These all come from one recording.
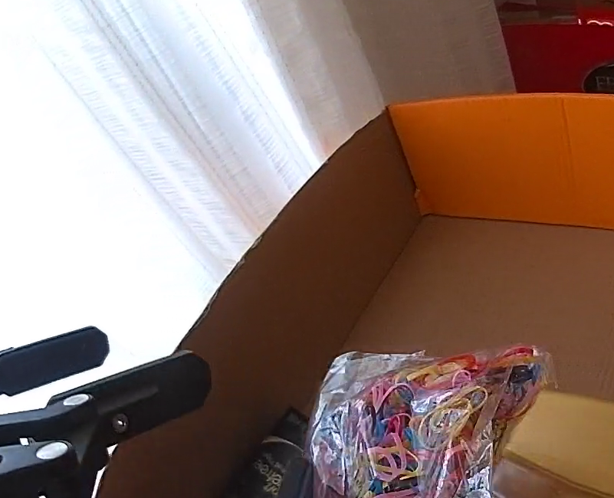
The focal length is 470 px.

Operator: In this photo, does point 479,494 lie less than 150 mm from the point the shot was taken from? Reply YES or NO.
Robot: YES.
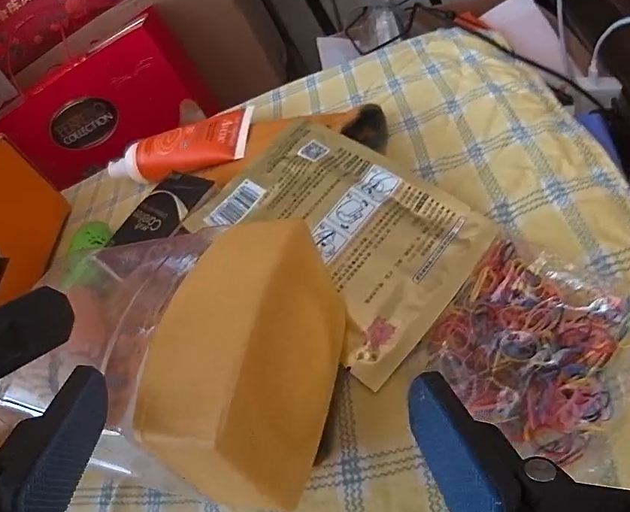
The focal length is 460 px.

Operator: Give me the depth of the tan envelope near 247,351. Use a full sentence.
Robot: From the lens, the tan envelope near 247,351 is about 115 mm away.
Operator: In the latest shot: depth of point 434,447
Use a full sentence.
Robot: The estimated depth of point 434,447 from the camera is 98 mm.
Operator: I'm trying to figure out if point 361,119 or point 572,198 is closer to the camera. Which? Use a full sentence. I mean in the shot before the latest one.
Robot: Of point 361,119 and point 572,198, the camera is closer to point 572,198.
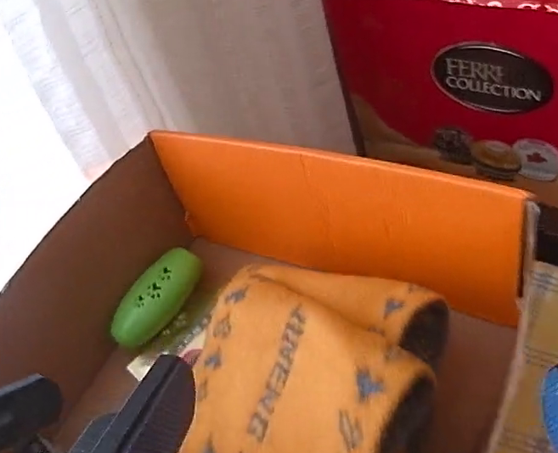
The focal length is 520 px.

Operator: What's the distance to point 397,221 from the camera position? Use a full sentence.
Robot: Point 397,221 appears at a camera distance of 247 mm.
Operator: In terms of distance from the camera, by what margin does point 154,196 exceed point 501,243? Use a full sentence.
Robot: The range offset of point 154,196 beyond point 501,243 is 123 mm.
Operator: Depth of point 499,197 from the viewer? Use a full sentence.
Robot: Point 499,197 appears at a camera distance of 198 mm.
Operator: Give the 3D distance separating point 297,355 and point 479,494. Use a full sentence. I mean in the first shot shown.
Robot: A string stretched from point 297,355 to point 479,494 would measure 187 mm.
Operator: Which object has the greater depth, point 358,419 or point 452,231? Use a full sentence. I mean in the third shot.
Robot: Of the pair point 358,419 and point 452,231, the one farther out is point 452,231.
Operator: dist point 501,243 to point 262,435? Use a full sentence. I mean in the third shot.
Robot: The Euclidean distance from point 501,243 to point 262,435 measures 131 mm.
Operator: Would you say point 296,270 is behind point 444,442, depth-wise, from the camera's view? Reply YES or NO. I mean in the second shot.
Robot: YES.
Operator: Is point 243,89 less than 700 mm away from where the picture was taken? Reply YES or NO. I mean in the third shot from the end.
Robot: YES.
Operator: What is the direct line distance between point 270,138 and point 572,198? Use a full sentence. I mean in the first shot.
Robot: In the real scene, point 270,138 and point 572,198 are separated by 190 mm, point to point.
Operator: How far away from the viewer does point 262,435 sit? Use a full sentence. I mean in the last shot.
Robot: The depth of point 262,435 is 201 mm.
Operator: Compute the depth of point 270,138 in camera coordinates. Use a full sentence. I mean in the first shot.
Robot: From the look of it, point 270,138 is 297 mm from the camera.
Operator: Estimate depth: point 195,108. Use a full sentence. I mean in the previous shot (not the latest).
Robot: The estimated depth of point 195,108 from the camera is 582 mm.
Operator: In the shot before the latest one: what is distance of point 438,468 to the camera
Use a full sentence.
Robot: Point 438,468 sits 94 mm from the camera.
